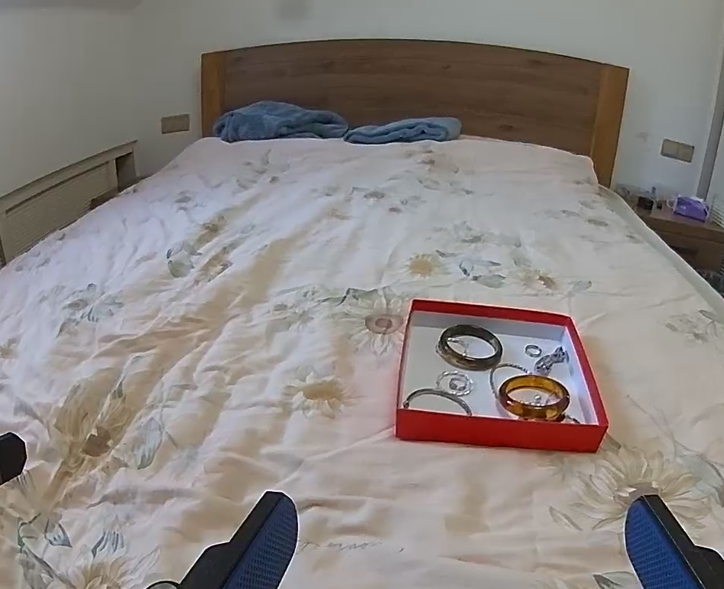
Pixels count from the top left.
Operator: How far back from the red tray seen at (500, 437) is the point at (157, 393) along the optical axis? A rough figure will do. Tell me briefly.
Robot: The point at (157, 393) is farther by 11 centimeters.
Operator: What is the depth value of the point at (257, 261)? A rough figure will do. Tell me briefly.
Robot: The point at (257, 261) sits about 77 centimeters away.
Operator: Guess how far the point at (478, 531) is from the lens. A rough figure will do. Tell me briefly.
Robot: It's about 33 centimeters away.
